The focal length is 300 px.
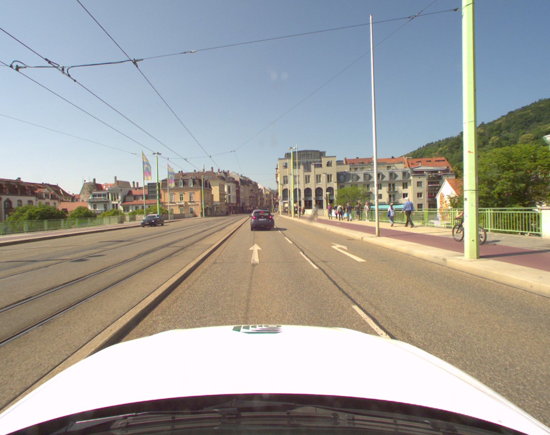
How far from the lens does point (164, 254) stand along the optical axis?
9.79 metres

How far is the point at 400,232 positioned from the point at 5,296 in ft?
48.6

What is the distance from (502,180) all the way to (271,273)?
4391 cm

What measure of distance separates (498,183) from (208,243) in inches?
1838

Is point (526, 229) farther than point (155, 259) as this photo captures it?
Yes

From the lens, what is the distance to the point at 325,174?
259 feet

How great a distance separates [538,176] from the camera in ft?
132

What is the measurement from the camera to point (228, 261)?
29.2ft

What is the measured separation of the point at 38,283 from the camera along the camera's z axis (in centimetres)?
600

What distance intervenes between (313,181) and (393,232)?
6457cm

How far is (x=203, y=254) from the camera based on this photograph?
9642mm

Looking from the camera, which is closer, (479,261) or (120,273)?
(120,273)

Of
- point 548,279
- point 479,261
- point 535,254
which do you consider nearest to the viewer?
point 548,279

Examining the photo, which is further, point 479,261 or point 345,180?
point 345,180

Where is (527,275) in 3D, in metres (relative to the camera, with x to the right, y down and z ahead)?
(4.63, 1.06, 5.95)

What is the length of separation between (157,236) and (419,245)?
13.8 metres

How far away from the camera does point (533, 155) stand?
4411cm

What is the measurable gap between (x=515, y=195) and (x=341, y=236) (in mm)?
35506

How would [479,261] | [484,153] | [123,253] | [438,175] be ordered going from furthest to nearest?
[438,175], [484,153], [123,253], [479,261]

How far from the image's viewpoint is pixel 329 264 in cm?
827

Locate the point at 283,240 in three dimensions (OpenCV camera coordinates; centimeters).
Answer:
(33, 111, 1471)

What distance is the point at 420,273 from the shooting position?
7.24 meters

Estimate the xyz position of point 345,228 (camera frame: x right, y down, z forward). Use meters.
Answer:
(4.46, 0.69, 19.83)
